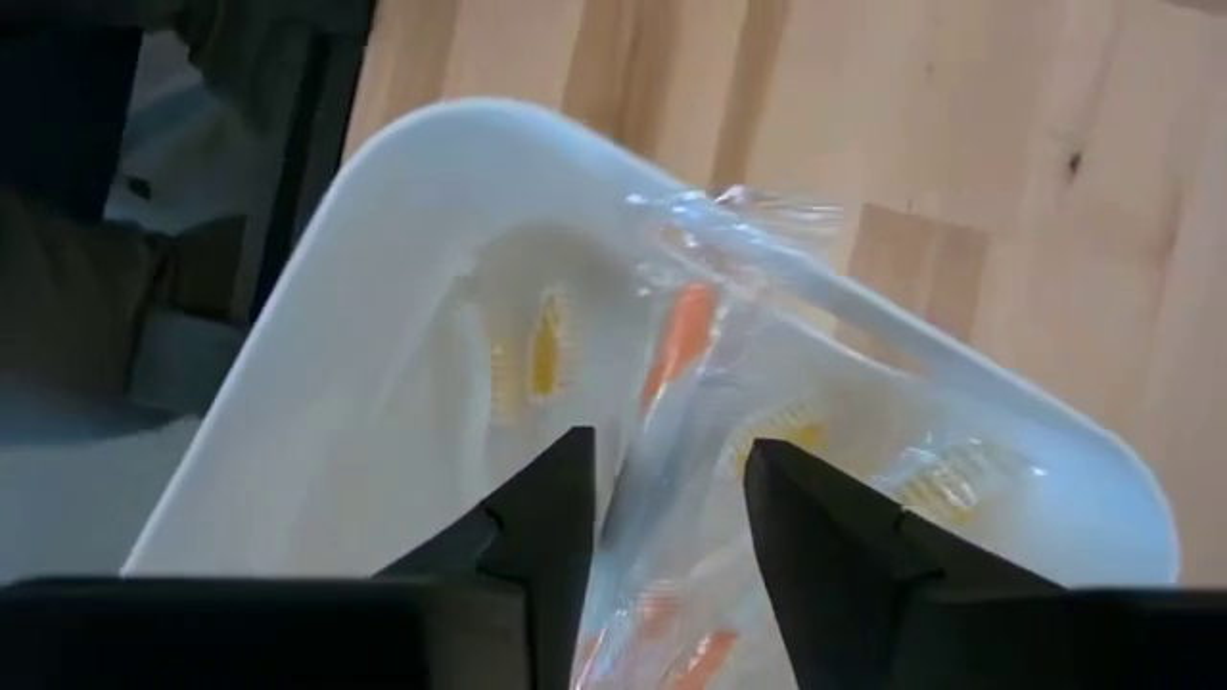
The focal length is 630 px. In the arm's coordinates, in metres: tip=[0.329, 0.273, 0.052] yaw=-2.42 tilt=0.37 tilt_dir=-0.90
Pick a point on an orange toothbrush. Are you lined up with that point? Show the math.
Orange toothbrush: at (675, 345)
Going straight down, the gripper lands at: (649, 419)
Offset right in the image ≈ 0.007 m
Offset up in the image ≈ 0.019 m
Image right, in the arm's axes = (cos(yaw), sin(yaw)) = (cos(-2.42), sin(-2.42)) = (-0.751, -0.661)
Image up, in the arm's axes = (-sin(yaw), cos(yaw)) = (0.661, -0.751)
Move = offset right · image right + offset up · image up = 0.007 · (-0.751, -0.661) + 0.019 · (0.661, -0.751) = (0.007, -0.019) m
New position = tip + move = (0.329, 0.273) + (0.007, -0.019) = (0.336, 0.254) m
Distance to move = √(0.007² + (-0.019)²) = 0.02025 m
Lined up (within 0.02 m)? 0.02025 ≥ 0.02, so no
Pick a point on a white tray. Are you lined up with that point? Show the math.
White tray: at (365, 384)
Going straight down, the gripper lands at: (649, 419)
Offset right in the image ≈ -0.075 m
Offset up in the image ≈ 0.009 m
Image right, in the arm's axes = (cos(yaw), sin(yaw)) = (cos(-2.42), sin(-2.42)) = (-0.751, -0.661)
Image up, in the arm's axes = (-sin(yaw), cos(yaw)) = (0.661, -0.751)
Move = offset right · image right + offset up · image up = -0.075 · (-0.751, -0.661) + 0.009 · (0.661, -0.751) = (0.062, 0.043) m
New position = tip + move = (0.329, 0.273) + (0.062, 0.043) = (0.391, 0.316) m
Distance to move = √(0.062² + 0.043²) = 0.075 m
Lined up (within 0.02 m)? 0.075 ≥ 0.02, so no
